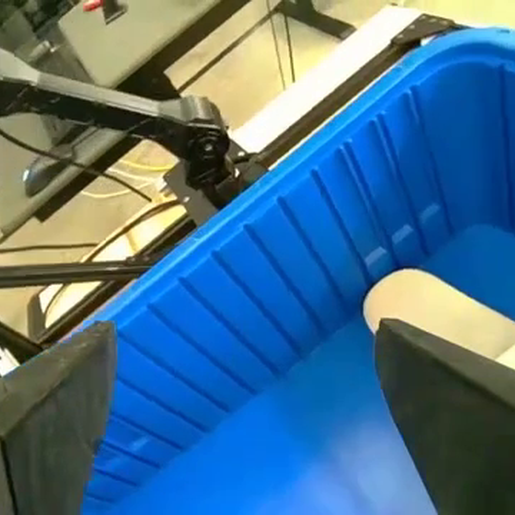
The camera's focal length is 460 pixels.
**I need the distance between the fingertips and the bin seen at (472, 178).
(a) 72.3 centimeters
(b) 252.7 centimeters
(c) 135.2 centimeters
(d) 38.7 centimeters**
(d) 38.7 centimeters

